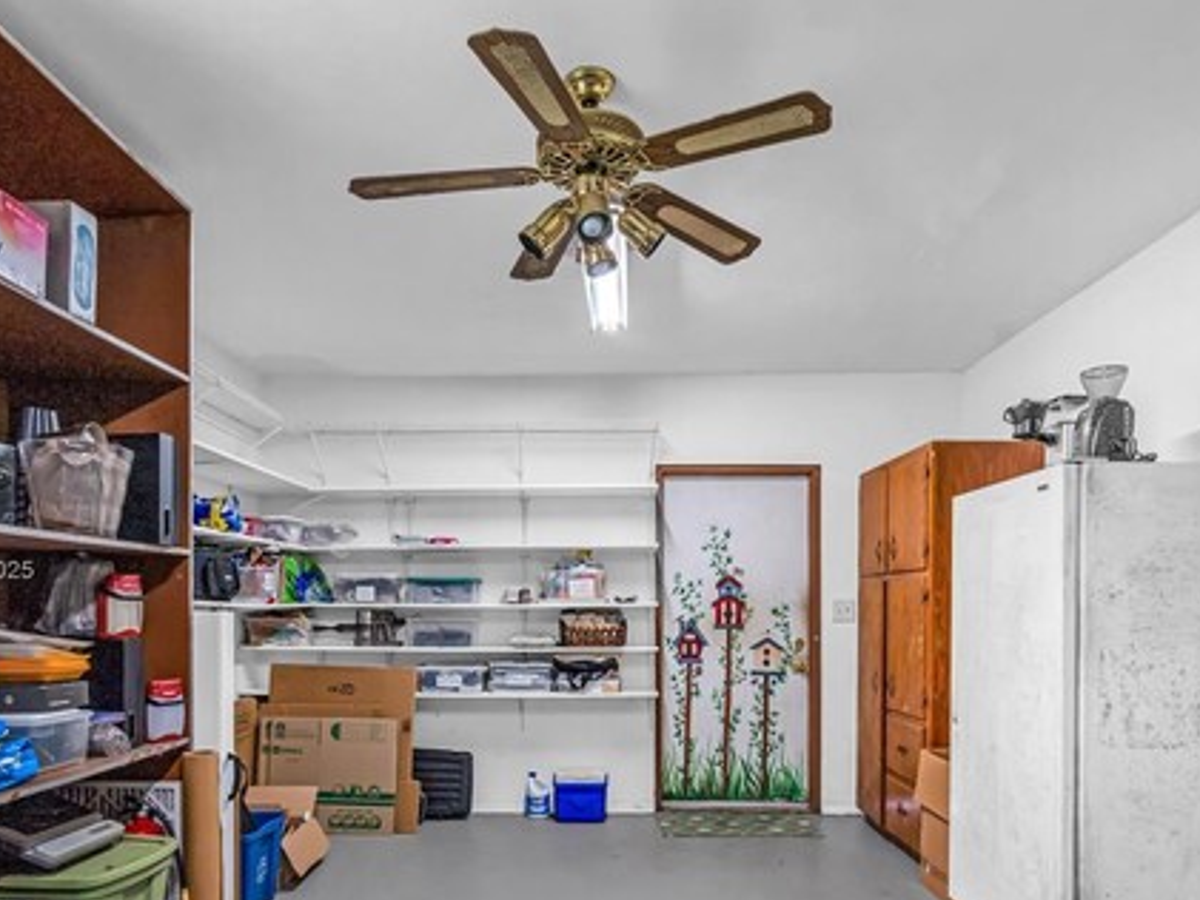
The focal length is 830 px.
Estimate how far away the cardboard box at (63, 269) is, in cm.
214.6
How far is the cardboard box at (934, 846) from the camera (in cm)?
368.2
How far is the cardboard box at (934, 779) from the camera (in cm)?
370.7
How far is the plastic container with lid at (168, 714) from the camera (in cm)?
255.5
